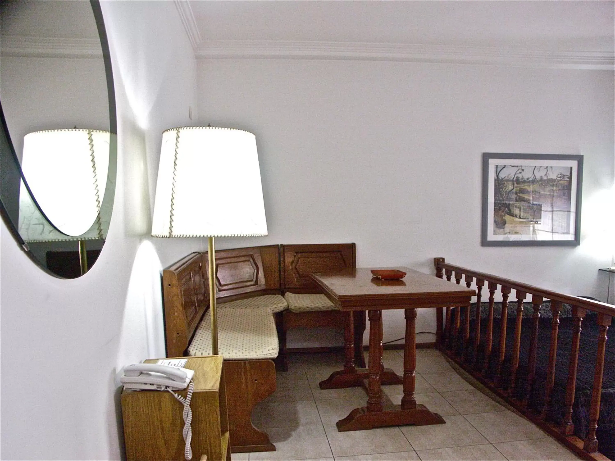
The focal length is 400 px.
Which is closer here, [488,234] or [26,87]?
[26,87]

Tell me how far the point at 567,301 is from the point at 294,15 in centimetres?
281

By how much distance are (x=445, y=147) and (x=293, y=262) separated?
1.90m

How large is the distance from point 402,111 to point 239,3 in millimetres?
1800

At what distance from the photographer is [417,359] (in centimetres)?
366

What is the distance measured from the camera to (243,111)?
3.79 meters

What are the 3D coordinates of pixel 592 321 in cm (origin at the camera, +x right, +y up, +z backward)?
(255, -82, -354)

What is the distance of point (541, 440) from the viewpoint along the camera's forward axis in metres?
2.32

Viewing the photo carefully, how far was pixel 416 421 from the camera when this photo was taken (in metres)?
2.48

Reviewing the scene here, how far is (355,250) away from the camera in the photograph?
3865 millimetres

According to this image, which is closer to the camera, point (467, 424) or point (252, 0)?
point (467, 424)

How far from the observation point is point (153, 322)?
75.5 inches

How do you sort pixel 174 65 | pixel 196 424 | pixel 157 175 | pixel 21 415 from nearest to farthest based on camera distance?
1. pixel 21 415
2. pixel 196 424
3. pixel 157 175
4. pixel 174 65

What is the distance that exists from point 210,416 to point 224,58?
10.8ft

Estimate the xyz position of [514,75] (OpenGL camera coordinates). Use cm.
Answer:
(210, 157, -402)

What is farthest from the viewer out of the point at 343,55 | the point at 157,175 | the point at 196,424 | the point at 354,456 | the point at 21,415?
the point at 343,55

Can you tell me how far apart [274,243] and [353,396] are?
1.60m

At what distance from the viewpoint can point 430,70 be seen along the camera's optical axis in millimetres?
3928

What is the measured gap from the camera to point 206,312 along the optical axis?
3.00m

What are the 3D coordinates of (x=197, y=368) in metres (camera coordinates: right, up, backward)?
(-0.45, -0.56, -1.61)

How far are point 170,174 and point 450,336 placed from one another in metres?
3.02

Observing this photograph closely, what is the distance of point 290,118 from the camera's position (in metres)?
3.83

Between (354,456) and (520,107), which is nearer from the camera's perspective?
(354,456)
